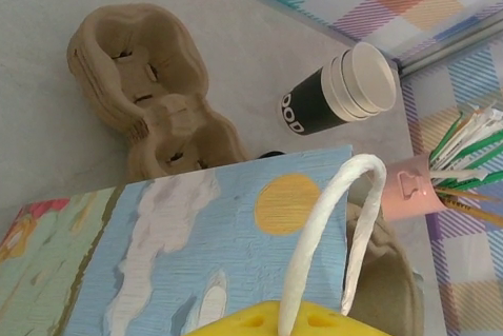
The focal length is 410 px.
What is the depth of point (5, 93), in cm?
34.7
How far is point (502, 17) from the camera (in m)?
0.774
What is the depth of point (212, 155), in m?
0.413
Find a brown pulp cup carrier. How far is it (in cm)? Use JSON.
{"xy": [135, 60], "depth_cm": 39.7}
